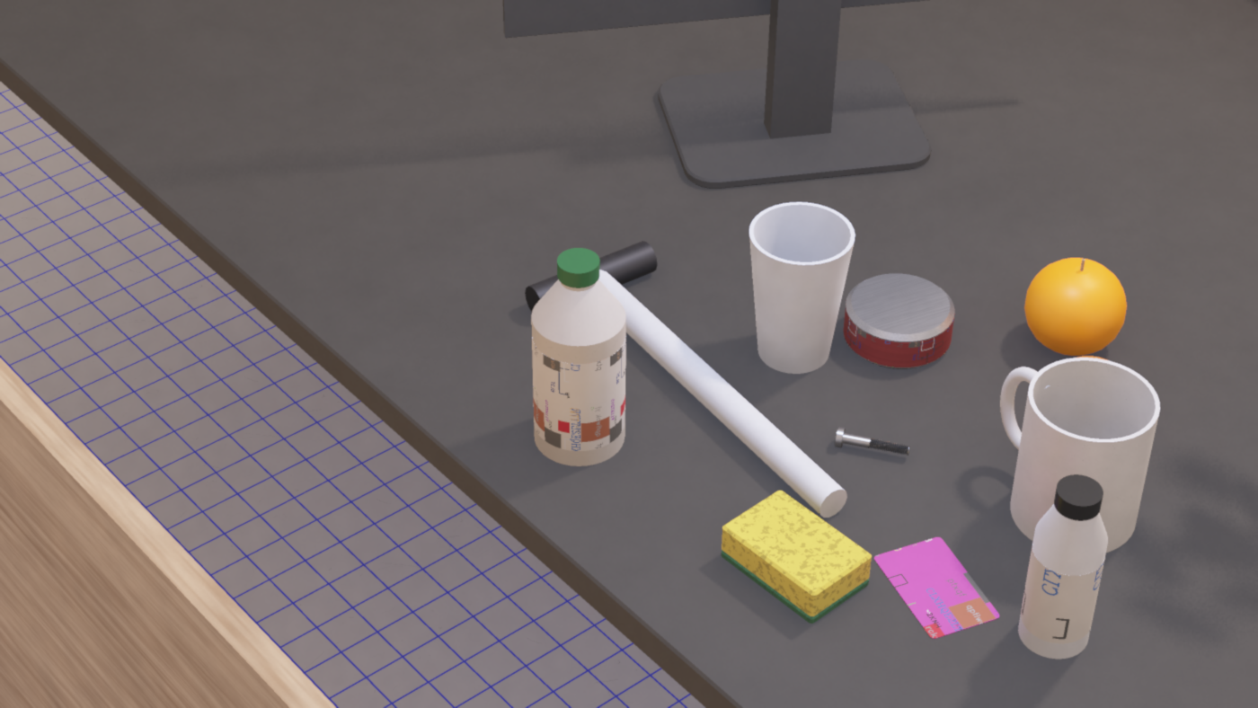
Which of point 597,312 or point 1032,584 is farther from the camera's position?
point 597,312

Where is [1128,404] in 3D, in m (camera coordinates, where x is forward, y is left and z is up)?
(1.592, -0.354, -0.036)

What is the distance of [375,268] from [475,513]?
2.347 ft

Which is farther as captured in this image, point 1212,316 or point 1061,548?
point 1212,316

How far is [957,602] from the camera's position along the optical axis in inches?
61.01

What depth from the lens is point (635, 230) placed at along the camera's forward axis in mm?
1883

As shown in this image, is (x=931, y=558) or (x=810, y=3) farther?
(x=810, y=3)

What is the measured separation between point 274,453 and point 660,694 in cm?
57.2

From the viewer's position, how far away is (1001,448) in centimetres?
167.5

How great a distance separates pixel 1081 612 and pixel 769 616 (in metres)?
0.210

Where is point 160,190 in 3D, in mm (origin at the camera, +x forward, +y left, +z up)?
(1922, 401, 140)

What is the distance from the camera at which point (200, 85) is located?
6.722 feet

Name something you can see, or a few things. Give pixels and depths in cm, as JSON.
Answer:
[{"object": "mug", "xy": [1086, 412], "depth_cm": 161.6}, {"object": "sponge", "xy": [795, 556], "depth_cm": 154.1}]

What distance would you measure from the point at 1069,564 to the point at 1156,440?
0.863 feet

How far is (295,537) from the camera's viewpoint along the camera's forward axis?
247.6cm

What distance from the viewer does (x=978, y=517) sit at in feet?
5.306

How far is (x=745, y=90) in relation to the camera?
203.3 cm

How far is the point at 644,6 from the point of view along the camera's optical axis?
74.60 inches
